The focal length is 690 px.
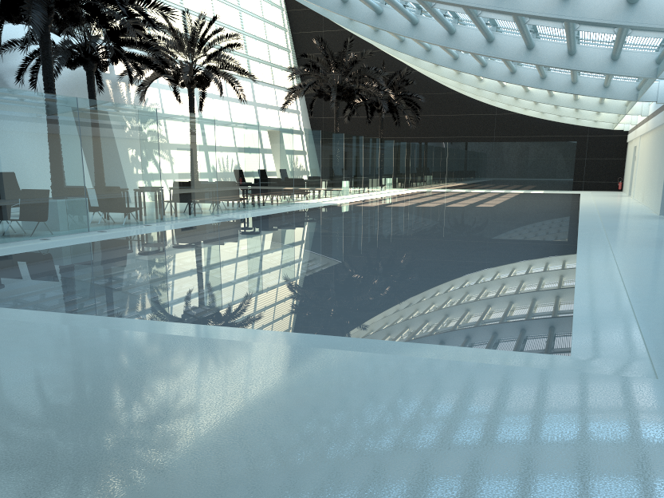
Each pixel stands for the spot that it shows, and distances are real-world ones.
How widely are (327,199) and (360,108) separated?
17.0m

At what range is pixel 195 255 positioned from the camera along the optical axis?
37.1ft

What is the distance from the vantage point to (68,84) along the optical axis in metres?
24.4

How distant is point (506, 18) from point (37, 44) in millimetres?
13645

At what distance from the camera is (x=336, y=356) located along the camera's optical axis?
510 cm

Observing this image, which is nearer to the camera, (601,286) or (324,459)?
(324,459)

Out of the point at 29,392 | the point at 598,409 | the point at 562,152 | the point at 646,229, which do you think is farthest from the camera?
the point at 562,152

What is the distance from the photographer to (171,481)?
299 cm

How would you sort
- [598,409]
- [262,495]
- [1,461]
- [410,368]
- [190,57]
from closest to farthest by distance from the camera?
[262,495]
[1,461]
[598,409]
[410,368]
[190,57]

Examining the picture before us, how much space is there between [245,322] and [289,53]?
3996 cm

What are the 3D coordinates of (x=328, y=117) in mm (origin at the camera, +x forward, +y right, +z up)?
(45137, -249, 8016)

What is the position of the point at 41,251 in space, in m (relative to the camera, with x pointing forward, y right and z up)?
(11.77, -4.85, -0.06)

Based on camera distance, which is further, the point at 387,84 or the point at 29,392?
the point at 387,84

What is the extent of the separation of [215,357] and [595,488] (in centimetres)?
293

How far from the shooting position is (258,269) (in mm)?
9833

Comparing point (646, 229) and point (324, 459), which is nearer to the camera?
point (324, 459)

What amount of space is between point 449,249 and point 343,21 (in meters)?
14.9

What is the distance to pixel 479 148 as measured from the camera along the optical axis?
134 ft

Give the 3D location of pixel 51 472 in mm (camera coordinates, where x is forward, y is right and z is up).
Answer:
(3084, -1294, -1018)

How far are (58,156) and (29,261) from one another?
13.0 feet

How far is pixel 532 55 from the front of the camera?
17.3m

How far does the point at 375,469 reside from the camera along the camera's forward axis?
3120mm

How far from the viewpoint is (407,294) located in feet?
25.9
